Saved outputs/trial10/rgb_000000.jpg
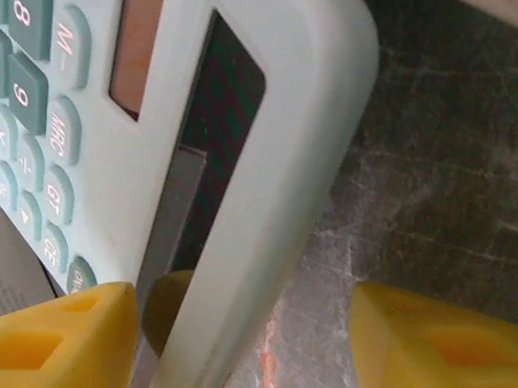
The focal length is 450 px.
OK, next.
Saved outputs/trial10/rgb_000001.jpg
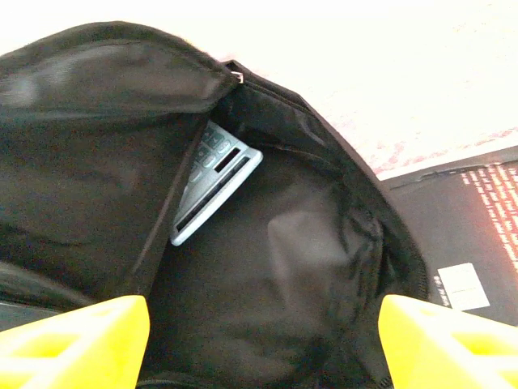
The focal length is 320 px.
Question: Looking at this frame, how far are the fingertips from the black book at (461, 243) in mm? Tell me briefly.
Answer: roughly 214 millimetres

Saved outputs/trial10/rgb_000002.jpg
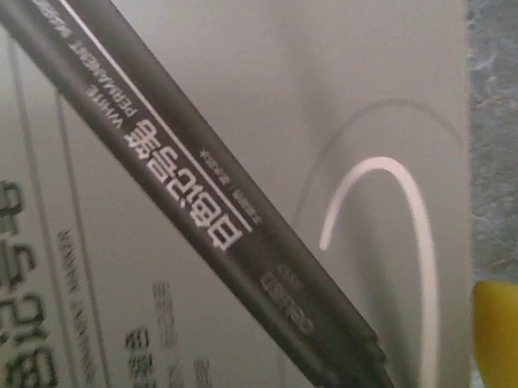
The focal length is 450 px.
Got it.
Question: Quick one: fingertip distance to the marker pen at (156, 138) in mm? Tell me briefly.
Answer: About 46 millimetres straight-line.

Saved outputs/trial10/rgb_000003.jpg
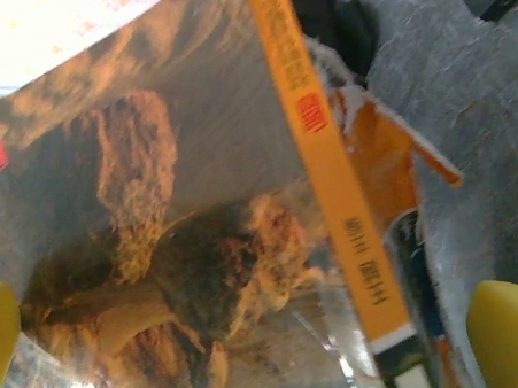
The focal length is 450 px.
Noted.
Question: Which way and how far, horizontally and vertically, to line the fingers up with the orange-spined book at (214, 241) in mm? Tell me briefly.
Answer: Needs 5 millimetres left and 17 millimetres up to point at the orange-spined book at (214, 241).

